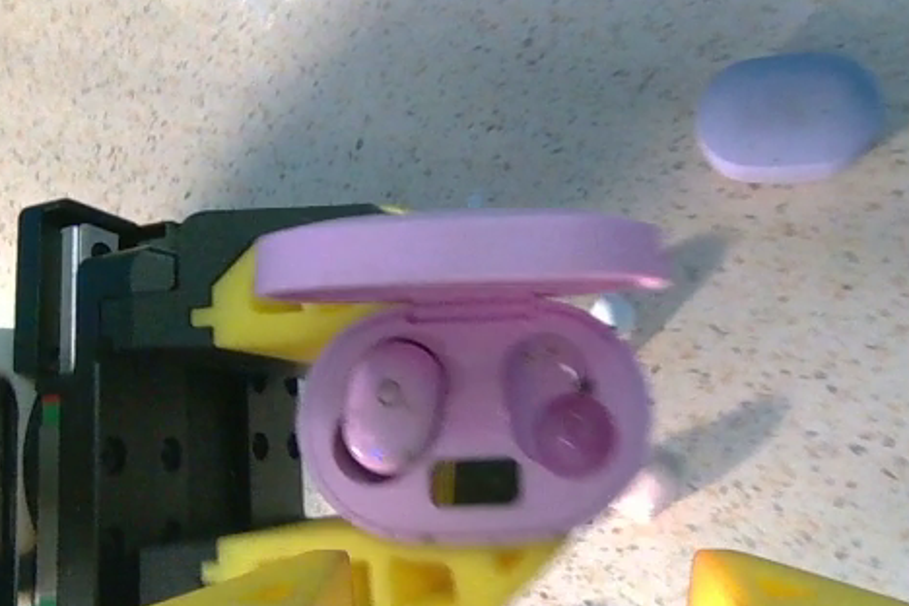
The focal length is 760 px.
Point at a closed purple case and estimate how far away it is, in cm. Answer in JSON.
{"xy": [789, 117], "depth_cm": 25.0}
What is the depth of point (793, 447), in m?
0.26
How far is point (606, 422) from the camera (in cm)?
12.5
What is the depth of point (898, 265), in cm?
25.5
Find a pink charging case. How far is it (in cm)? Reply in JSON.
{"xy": [469, 437], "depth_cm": 12.4}
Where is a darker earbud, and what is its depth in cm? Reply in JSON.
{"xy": [393, 399], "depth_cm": 12.2}
